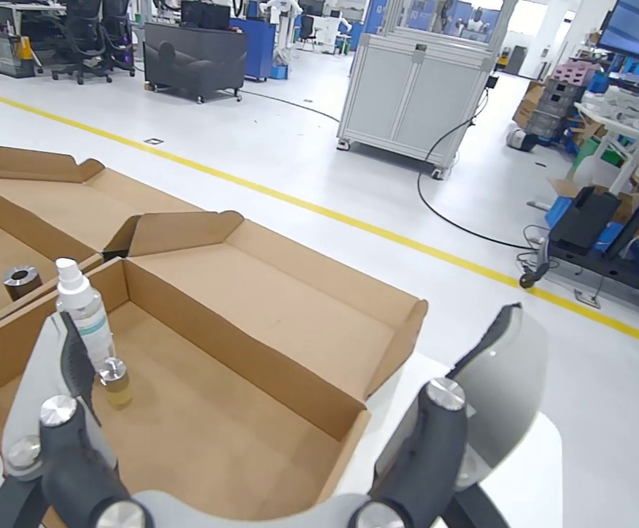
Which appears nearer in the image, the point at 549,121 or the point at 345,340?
the point at 345,340

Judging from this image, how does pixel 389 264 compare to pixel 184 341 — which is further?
pixel 389 264

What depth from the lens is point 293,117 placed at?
363.6 cm

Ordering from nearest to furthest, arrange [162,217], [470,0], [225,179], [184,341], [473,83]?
[184,341]
[162,217]
[225,179]
[473,83]
[470,0]

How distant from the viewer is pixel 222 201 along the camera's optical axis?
6.182 ft

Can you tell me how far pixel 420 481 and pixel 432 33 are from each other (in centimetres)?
316.5

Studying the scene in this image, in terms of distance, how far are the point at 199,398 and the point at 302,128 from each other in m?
3.366

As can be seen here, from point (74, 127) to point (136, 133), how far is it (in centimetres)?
43.3

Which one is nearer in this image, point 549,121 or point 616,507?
point 616,507

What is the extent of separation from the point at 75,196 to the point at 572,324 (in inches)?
79.53

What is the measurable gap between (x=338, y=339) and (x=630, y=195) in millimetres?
2773

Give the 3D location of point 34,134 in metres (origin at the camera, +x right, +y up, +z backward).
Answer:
(-1.949, 0.907, -2.141)

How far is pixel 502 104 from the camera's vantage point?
586.7 cm

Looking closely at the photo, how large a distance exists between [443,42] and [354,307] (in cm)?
266.4

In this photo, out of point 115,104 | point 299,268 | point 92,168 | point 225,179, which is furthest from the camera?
point 115,104

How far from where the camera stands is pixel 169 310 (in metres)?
0.396

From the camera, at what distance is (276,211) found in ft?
6.332

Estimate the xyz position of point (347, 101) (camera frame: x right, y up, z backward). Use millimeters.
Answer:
(206, 1310, -2938)

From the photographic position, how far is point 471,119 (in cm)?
267.2

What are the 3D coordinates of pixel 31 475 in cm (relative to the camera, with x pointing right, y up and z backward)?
(-6.5, -4.8, -6.5)

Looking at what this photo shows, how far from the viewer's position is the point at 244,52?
3.729 metres

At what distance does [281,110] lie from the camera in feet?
12.436

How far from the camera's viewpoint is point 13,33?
314.1 cm
